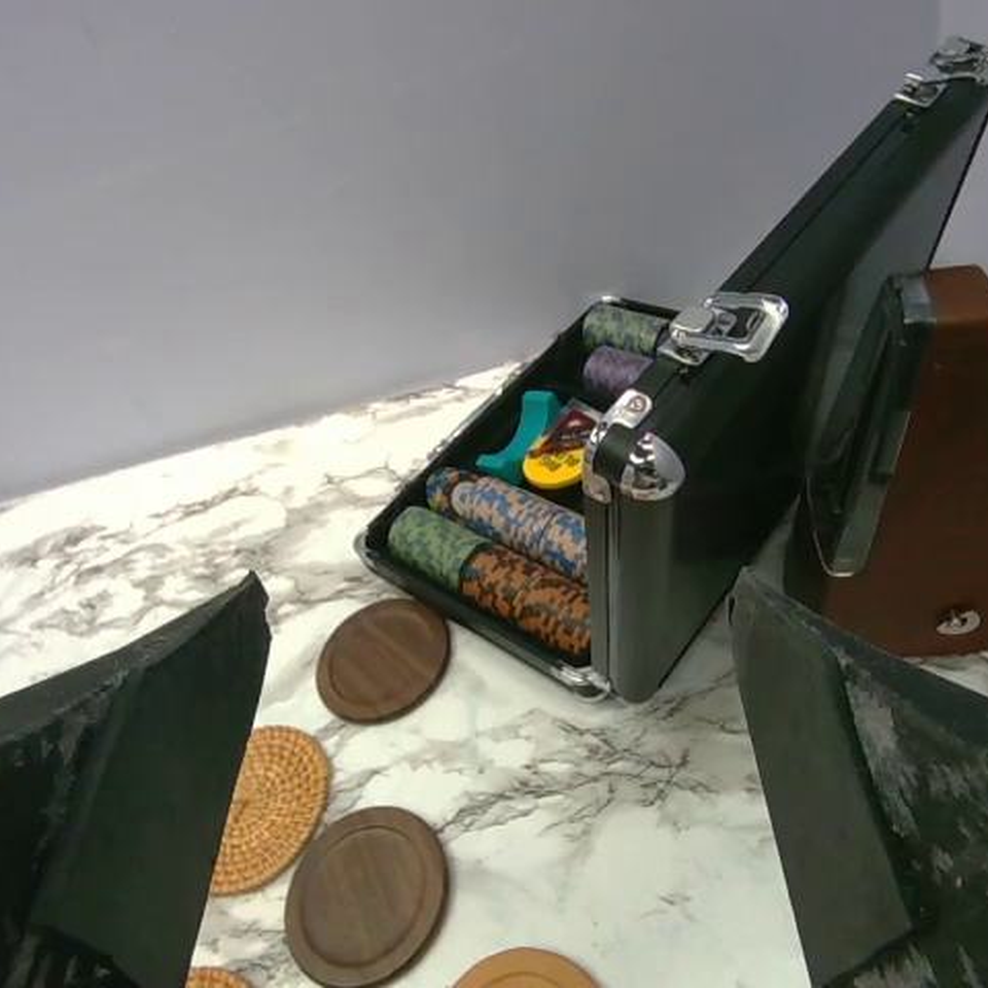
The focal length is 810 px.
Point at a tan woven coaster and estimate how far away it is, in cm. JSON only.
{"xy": [280, 797], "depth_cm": 46.6}
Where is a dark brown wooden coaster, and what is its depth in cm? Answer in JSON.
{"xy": [385, 657], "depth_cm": 51.3}
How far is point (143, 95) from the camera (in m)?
0.53
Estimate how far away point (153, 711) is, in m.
0.10
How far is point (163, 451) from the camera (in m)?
0.75
